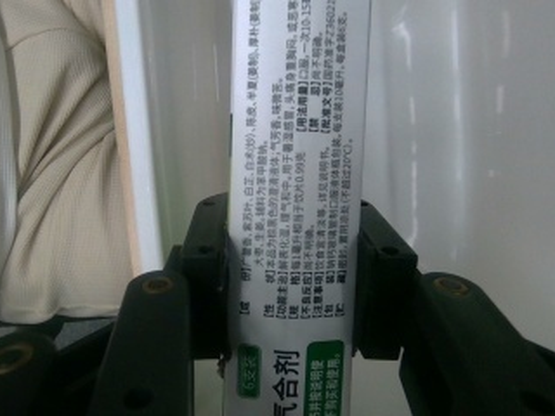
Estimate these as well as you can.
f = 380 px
1. The spot at (x=514, y=123) vs the spot at (x=313, y=184), which is nearer the lens?
the spot at (x=313, y=184)
2. What's the camera-distance offset of the spot at (x=23, y=66) beyond the spot at (x=144, y=170) in millimeters?
140 millimeters
3. For this image, is the white-and-green carton near (x=299, y=174) less than 100 millimeters away from the camera?
yes
4. What is the Euclidean distance between the white-and-green carton near (x=299, y=174) and the spot at (x=75, y=299) in millimeters?
288 millimeters
5. Checking: how far is the spot at (x=266, y=273) from my camera right now in millimeters?
84 millimeters
